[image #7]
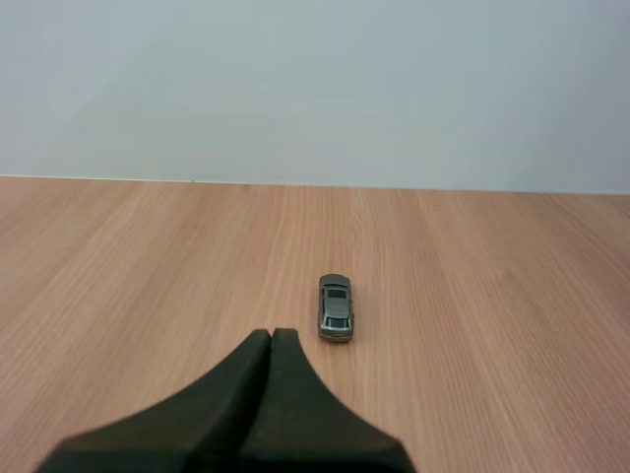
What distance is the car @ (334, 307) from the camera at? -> About 0.284 meters
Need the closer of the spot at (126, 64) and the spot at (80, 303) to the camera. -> The spot at (80, 303)
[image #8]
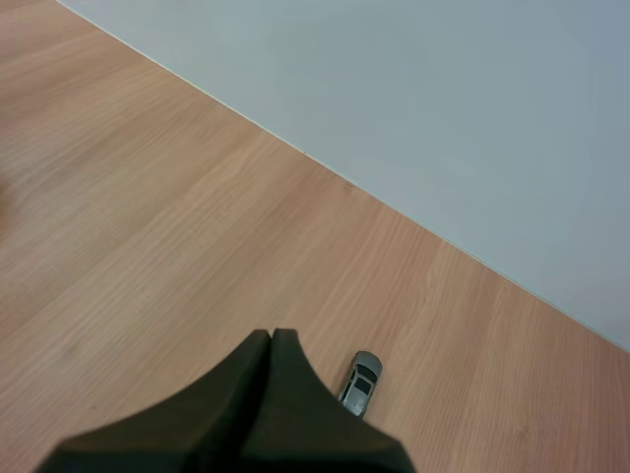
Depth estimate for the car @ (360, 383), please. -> About 0.320 meters
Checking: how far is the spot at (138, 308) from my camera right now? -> About 0.328 meters
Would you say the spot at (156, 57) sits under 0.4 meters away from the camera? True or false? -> False
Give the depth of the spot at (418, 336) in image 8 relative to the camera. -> About 0.383 meters
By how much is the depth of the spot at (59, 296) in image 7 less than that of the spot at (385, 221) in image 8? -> 0.141 meters
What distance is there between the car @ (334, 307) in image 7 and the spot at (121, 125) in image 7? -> About 0.357 meters
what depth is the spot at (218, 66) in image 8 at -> About 0.466 meters
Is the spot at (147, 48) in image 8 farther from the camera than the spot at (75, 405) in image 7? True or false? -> True
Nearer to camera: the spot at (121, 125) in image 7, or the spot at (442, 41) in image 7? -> The spot at (442, 41) in image 7
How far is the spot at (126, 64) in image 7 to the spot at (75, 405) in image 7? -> About 0.350 meters
